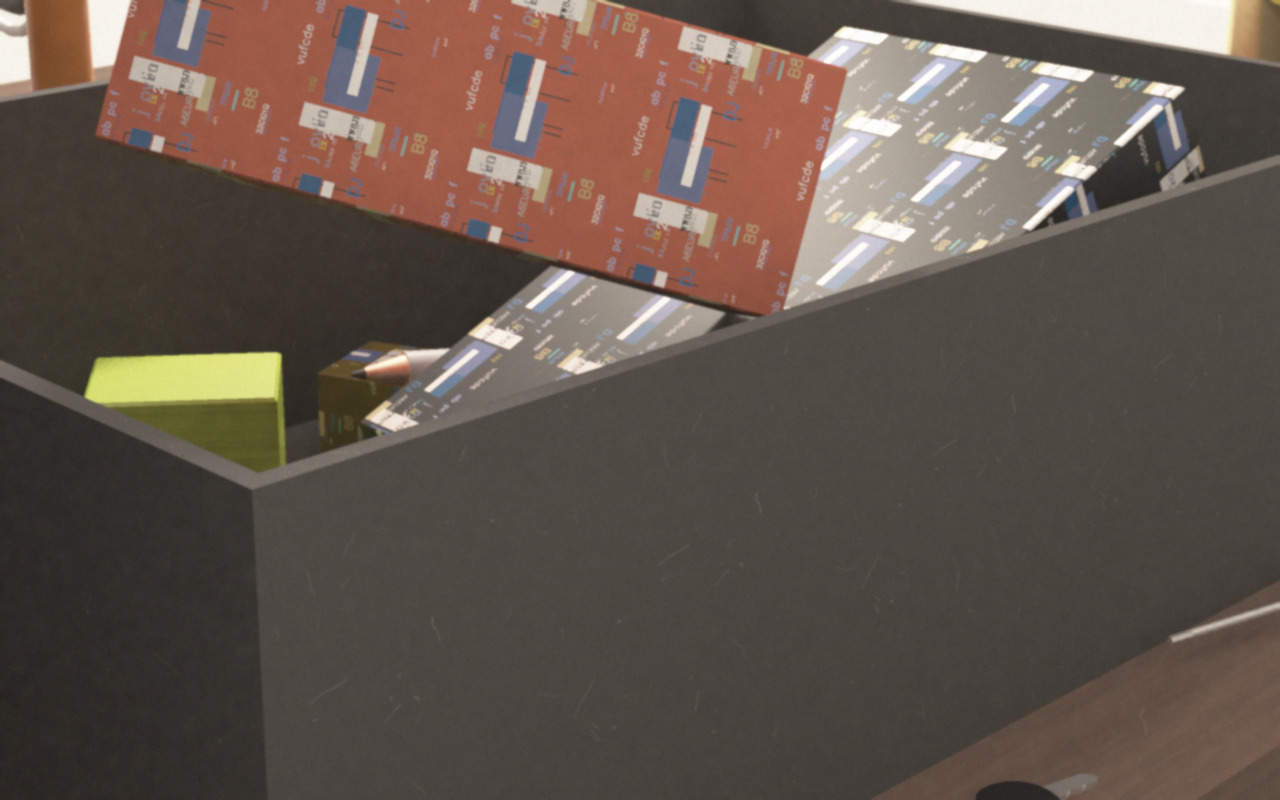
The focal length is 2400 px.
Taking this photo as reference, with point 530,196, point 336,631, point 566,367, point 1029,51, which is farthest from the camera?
point 1029,51

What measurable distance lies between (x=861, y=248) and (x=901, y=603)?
0.647 feet

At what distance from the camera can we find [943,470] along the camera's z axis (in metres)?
0.75

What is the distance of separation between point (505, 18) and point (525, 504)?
0.18m

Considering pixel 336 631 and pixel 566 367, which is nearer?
pixel 336 631

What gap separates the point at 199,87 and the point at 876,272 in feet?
0.91

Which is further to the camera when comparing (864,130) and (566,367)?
(864,130)

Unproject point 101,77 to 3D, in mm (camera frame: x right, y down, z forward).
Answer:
(-396, -237, 1769)

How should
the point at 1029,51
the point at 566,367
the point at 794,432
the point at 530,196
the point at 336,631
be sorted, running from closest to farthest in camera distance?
the point at 336,631
the point at 794,432
the point at 530,196
the point at 566,367
the point at 1029,51

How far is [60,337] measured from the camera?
0.97 m

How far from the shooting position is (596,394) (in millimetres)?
625

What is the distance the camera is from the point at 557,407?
2.022ft

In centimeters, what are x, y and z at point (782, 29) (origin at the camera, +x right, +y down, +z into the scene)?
(7.1, -18.5, 119.8)

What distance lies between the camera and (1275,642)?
0.87 metres

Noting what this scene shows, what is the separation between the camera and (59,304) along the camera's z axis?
0.97 meters

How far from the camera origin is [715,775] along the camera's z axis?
2.302 ft

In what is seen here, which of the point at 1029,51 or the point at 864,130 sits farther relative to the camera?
the point at 1029,51

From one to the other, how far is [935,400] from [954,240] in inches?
6.55

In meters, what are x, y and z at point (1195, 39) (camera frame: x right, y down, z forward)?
(1.259, -0.817, 5.447)

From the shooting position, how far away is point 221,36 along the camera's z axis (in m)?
0.73

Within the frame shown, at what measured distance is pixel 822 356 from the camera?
0.69m

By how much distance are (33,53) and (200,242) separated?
0.14 m

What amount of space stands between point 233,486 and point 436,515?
0.194 ft
